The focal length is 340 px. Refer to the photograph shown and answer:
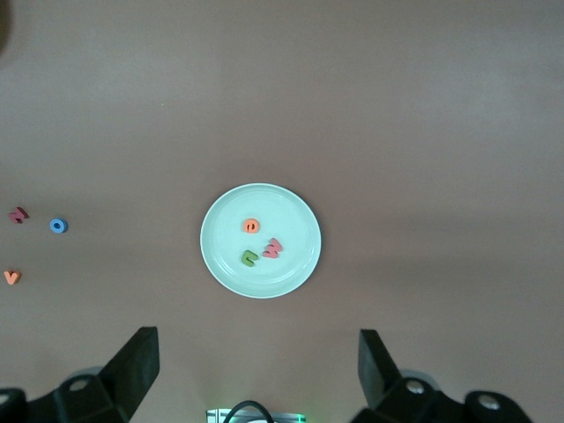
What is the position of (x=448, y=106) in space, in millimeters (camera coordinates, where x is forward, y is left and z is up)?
(524, -255, 165)

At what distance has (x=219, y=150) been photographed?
1.801ft

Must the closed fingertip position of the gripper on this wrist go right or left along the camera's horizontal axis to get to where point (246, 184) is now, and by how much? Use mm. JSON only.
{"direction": "left", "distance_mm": 49}

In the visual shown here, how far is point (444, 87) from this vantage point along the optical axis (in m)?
0.52

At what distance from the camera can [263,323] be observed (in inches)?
24.36

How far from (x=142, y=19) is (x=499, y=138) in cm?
57.9

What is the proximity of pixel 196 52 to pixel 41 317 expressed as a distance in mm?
553

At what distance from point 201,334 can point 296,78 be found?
47.5cm

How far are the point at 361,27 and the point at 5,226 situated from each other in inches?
26.55

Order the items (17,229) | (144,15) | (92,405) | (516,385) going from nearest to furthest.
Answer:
(92,405), (144,15), (17,229), (516,385)

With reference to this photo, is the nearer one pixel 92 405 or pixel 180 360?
pixel 92 405

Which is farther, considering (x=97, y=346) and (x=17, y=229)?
(x=97, y=346)

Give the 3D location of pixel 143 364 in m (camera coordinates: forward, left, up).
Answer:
(0.132, 0.055, -0.059)

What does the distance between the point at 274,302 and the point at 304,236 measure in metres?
0.14

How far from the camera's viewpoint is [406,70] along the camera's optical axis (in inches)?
20.22

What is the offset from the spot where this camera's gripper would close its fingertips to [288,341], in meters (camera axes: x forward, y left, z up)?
(0.462, -0.019, -0.177)

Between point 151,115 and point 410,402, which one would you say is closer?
point 410,402

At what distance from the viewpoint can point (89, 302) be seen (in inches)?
24.37

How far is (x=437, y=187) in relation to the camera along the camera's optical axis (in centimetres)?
55.3

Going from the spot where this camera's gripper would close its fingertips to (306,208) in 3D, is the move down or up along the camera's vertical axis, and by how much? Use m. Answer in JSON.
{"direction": "up", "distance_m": 0.067}

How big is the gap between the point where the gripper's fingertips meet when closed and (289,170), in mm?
411

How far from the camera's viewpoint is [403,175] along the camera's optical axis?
55.0 centimetres

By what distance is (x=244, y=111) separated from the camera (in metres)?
0.53

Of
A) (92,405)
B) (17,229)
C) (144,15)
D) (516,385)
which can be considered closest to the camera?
(92,405)

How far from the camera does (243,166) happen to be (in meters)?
0.56

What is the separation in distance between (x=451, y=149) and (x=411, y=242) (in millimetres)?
164

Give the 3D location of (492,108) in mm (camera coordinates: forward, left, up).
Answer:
(523, -322, 161)
